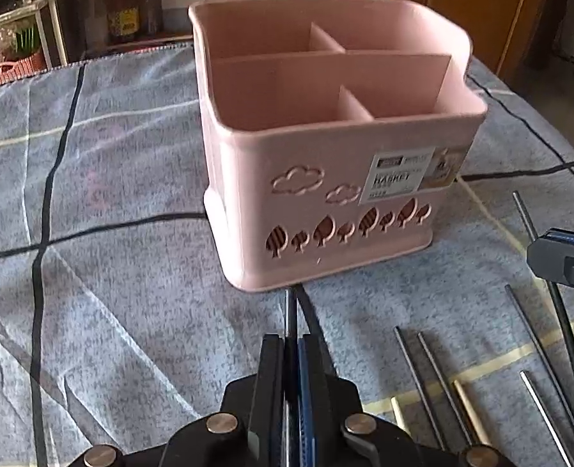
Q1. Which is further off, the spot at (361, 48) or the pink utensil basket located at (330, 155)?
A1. spot at (361, 48)

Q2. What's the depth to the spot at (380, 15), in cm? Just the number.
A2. 21.7

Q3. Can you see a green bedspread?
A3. No

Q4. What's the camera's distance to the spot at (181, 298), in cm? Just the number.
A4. 21.9

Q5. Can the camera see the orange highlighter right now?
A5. No

